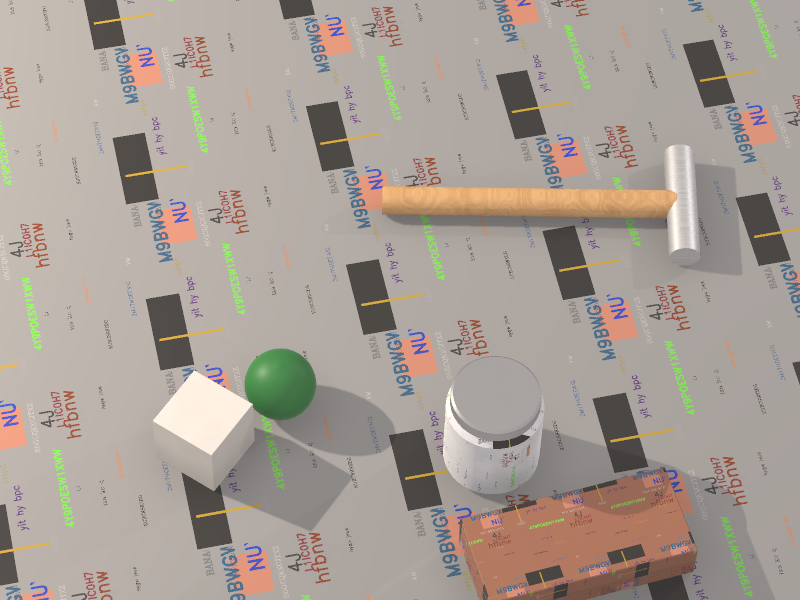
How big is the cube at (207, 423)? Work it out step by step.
Actual span ~ 7.8 cm
Opposite edges: (180, 470), (228, 390)
Apparent span = sqrt((228 - 180)**2 + (470 - 390)**2) = 93 px
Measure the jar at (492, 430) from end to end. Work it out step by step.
Actual span ~ 11.7 cm
Opposite edges: (489, 493), (497, 356)
Apparent span = sqrt((497 - 489)**2 + (493 - 356)**2) = 137 px
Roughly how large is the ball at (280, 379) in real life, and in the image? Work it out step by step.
Actual span ~ 5.8 cm
Opposite edges: (280, 348), (280, 419)
Apparent span = 419 - 348 = 71 px
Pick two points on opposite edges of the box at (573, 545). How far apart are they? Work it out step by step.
Actual span ~ 17.7 cm
Opposite edges: (470, 572), (684, 518)
Apparent span = sqrt((684 - 470)**2 + (572 - 518)**2) = 221 px
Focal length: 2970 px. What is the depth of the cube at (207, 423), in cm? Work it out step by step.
Depth = focal length * actual span / apparent span = 2970 * 7.8 / 93 = 249.1 cm
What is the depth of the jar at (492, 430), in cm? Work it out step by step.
Depth = focal length * actual span / apparent span = 2970 * 11.7 / 137 = 253.6 cm
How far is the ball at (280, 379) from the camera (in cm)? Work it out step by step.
Depth = focal length * actual span / apparent span = 2970 * 5.8 / 71 = 242.6 cm
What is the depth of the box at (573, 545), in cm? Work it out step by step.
Depth = focal length * actual span / apparent span = 2970 * 17.7 / 221 = 237.9 cm
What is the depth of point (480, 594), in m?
2.363
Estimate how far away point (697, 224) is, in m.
2.556
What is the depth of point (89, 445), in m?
2.446
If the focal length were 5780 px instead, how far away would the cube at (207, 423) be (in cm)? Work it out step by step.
Depth = focal length * actual span / apparent span = 5780 * 7.8 / 93 = 484.8 cm
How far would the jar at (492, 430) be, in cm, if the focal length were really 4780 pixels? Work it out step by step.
Depth = focal length * actual span / apparent span = 4780 * 11.7 / 137 = 408.2 cm
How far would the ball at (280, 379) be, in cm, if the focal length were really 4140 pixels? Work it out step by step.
Depth = focal length * actual span / apparent span = 4140 * 5.8 / 71 = 338.2 cm
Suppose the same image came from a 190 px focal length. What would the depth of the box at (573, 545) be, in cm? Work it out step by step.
Depth = focal length * actual span / apparent span = 190 * 17.7 / 221 = 15.2 cm
